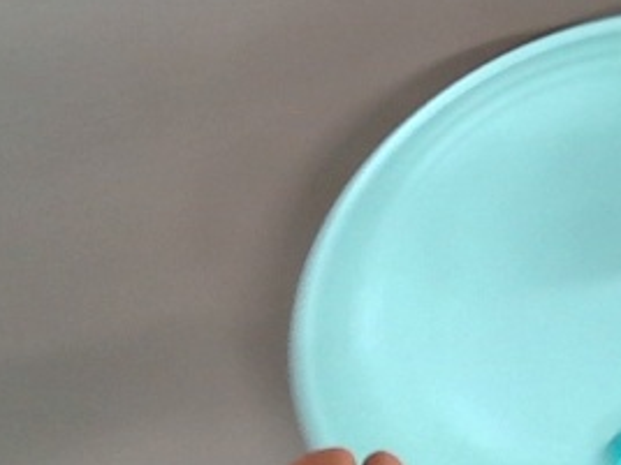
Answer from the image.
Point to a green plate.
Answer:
column 585, row 188
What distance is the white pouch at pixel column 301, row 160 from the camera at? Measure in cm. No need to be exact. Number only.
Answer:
white pouch not visible
